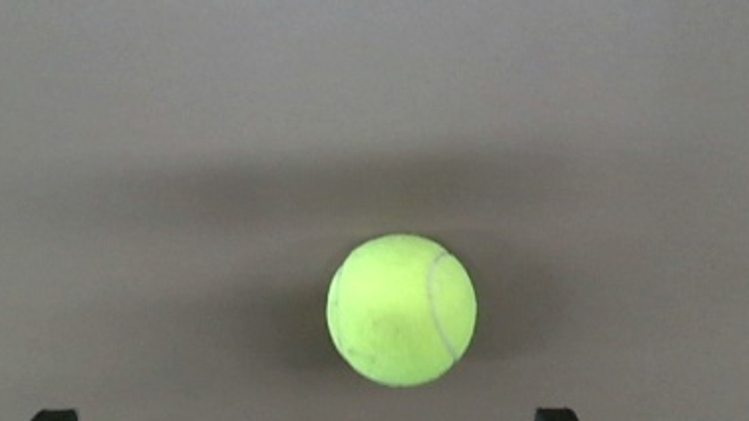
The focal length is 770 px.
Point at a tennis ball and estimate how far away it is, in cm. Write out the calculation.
Position in the image: (402, 296)
Edge pixels: (401, 235), (401, 386)
Size in pixels = 386 - 235 = 151 px
Actual size: about 6.3 cm
Depth = focal length * actual size / size in pixels = 770 * 6.3 / 151 = 32.1 cm
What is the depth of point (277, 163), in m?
0.357
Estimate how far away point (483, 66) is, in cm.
35.0
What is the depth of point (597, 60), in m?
0.349
